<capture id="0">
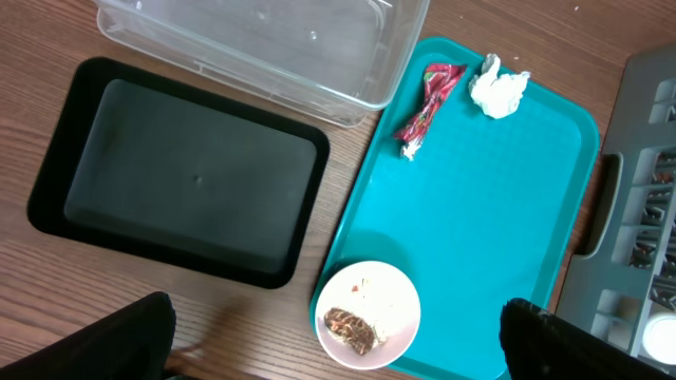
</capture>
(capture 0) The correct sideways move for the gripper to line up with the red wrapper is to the right.
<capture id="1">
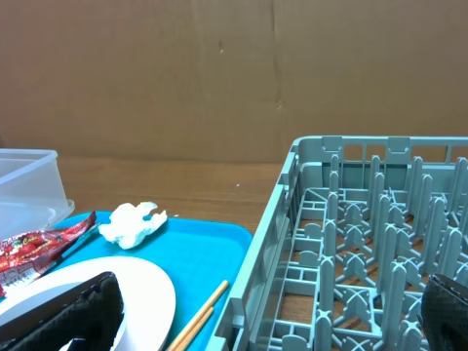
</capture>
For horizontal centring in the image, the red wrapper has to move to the right.
